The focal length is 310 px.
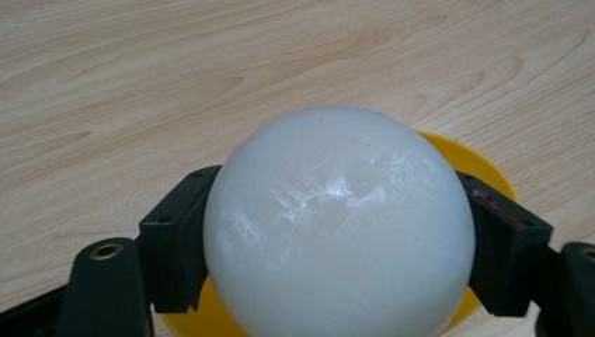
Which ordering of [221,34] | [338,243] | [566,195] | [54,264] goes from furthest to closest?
[221,34]
[566,195]
[54,264]
[338,243]

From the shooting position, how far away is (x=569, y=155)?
0.180m

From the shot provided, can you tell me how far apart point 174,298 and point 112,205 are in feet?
0.384

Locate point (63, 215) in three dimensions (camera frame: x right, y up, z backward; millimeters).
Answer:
(-124, -25, -159)

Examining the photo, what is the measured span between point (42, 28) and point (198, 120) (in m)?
0.145

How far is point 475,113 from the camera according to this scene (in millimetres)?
192

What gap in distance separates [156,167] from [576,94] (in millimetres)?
270

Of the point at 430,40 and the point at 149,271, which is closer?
the point at 149,271

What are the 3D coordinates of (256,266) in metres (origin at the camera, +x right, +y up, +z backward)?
(-0.009, -0.021, -0.065)

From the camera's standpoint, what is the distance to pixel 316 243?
0.065 m

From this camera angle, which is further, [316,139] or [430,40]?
[430,40]

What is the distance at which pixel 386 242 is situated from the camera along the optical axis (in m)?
0.065

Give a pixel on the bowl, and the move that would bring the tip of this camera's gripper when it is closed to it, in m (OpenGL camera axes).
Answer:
[484,164], offset (0.062, 0.009, -0.003)

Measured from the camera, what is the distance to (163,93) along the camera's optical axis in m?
0.195

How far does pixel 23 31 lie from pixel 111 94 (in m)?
0.094

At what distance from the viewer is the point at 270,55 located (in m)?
0.211

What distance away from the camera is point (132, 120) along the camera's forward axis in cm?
18.6

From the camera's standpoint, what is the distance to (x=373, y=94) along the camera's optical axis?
0.648ft
